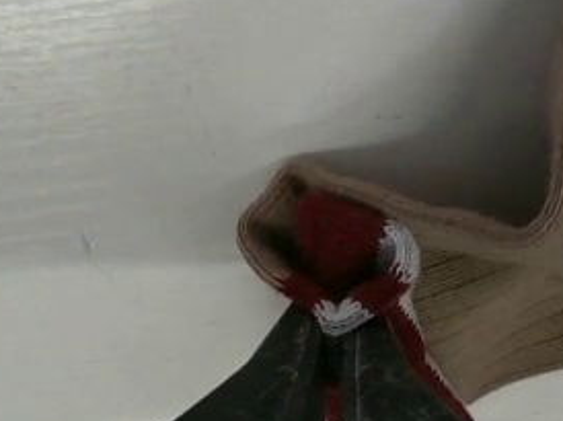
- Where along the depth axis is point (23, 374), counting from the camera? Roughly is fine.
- around 7 inches
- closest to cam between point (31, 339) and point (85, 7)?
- point (85, 7)
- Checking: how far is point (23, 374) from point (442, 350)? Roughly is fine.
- around 4 inches
